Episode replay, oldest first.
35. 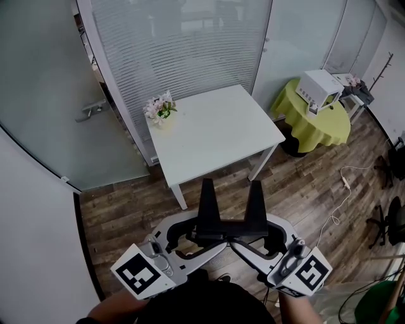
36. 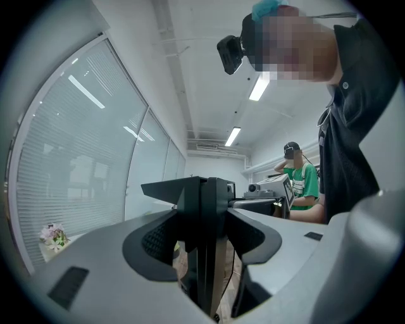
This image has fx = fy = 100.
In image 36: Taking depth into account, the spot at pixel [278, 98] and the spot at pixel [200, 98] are 2.0 m apart.
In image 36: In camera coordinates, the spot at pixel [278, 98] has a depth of 1.6 m.
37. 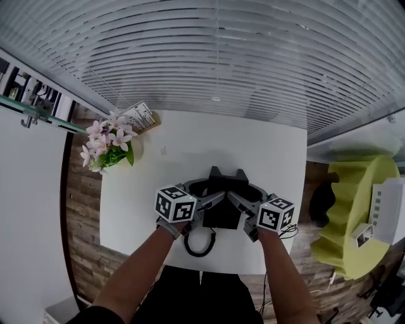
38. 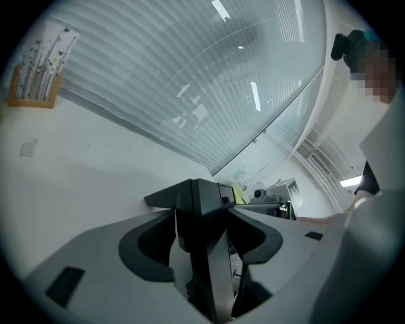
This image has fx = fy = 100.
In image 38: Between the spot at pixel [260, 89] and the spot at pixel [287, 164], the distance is 3.5 m.
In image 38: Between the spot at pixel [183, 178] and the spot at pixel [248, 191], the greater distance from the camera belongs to the spot at pixel [248, 191].
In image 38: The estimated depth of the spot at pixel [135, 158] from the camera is 0.2 m.
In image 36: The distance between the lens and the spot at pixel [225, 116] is 2.8 m.
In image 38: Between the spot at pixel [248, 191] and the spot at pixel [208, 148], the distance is 0.6 m.
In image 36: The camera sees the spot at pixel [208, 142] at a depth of 4.1 m.
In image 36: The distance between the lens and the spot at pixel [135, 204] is 1.1 m.
